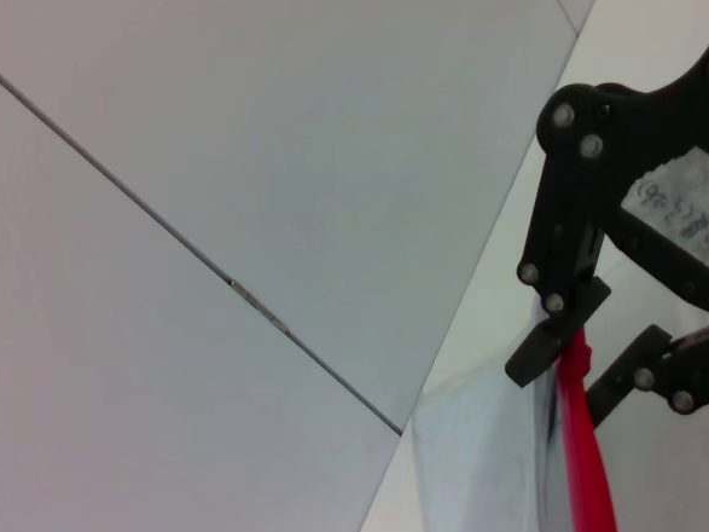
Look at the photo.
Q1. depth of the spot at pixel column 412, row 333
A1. Somewhere near 485mm.

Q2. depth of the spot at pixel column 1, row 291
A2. Somewhere near 308mm.

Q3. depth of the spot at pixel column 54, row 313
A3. Somewhere near 323mm.

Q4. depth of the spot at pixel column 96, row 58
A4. Somewhere near 341mm.

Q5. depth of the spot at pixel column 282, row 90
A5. Somewhere near 417mm.

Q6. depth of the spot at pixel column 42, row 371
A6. Somewhere near 318mm.

